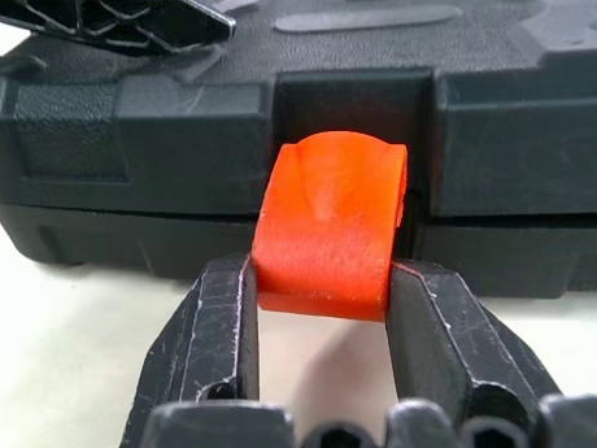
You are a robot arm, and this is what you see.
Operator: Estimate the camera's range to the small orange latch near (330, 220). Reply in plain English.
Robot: Estimated at 10.1 centimetres.
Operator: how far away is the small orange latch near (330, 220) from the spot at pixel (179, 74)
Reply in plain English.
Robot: Close to 5.7 centimetres.
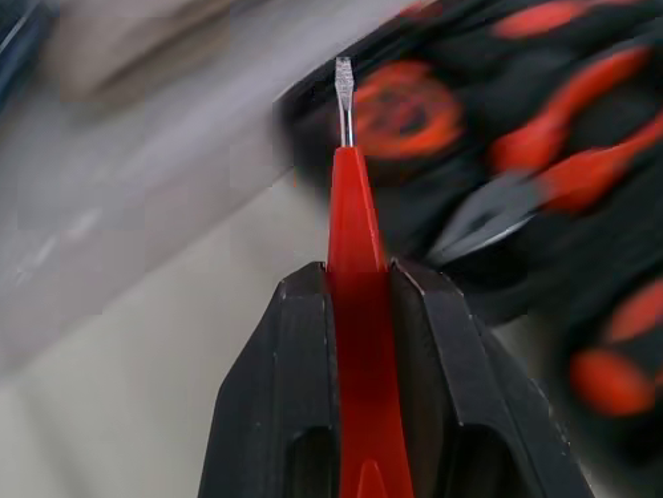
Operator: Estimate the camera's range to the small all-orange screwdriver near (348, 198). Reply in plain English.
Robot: Estimated at 10.2 centimetres.
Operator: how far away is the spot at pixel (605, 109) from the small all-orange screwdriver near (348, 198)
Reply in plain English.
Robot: Close to 19.1 centimetres.
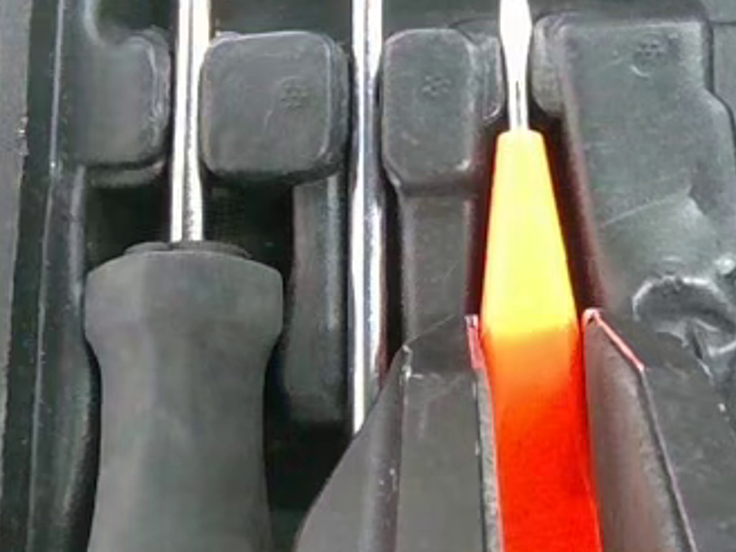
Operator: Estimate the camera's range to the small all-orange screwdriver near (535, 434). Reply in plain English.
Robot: Estimated at 9.6 centimetres.
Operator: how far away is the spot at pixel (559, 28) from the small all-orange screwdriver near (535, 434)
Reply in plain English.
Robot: Close to 5.3 centimetres.
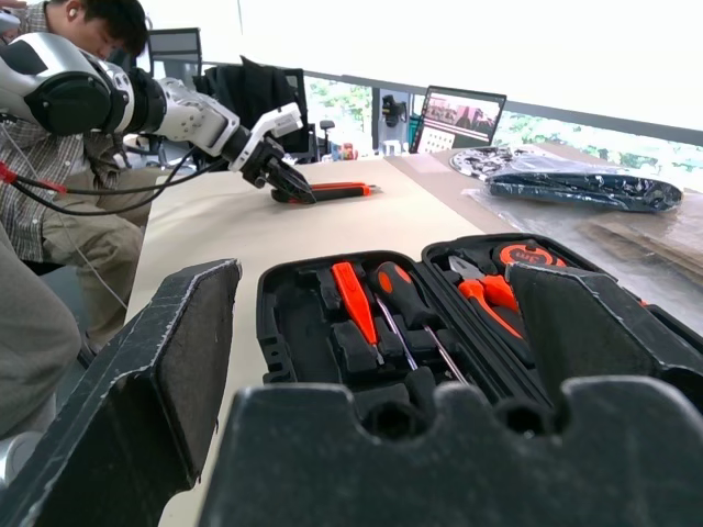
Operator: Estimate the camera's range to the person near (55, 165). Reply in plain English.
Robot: Estimated at 113.4 centimetres.
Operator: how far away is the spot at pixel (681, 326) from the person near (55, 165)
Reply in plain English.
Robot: Close to 134.7 centimetres.
